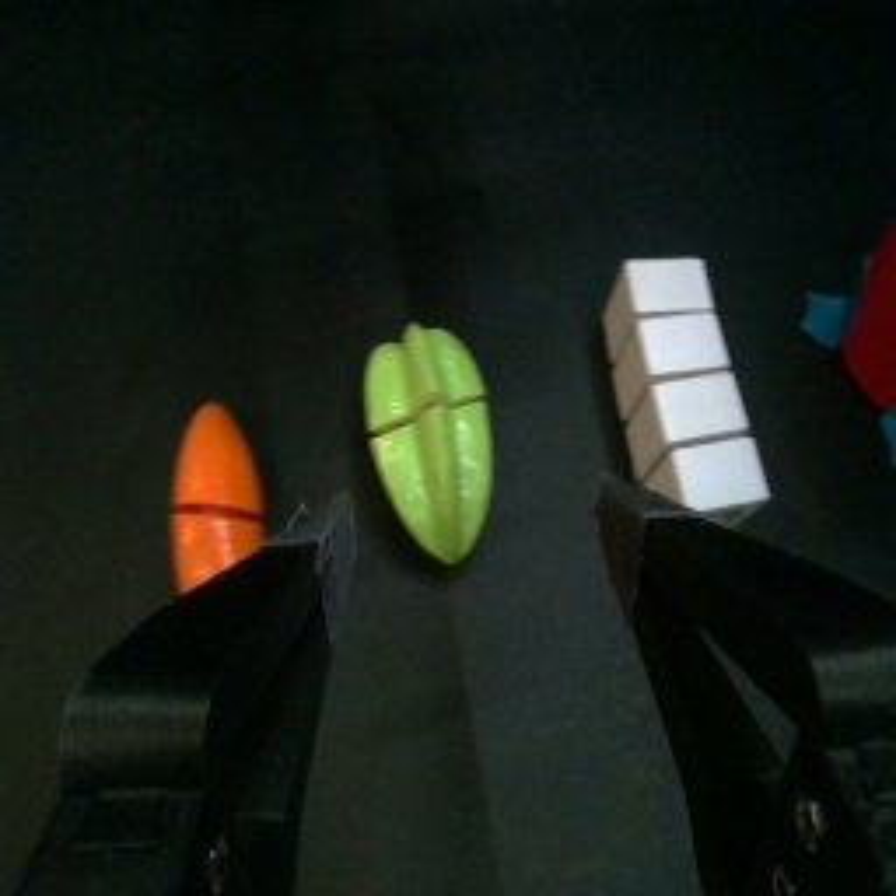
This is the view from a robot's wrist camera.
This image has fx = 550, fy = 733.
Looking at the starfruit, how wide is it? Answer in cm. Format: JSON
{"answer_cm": 5}
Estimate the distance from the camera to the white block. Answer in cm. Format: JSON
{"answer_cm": 23}
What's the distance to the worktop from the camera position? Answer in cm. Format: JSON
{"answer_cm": 31}
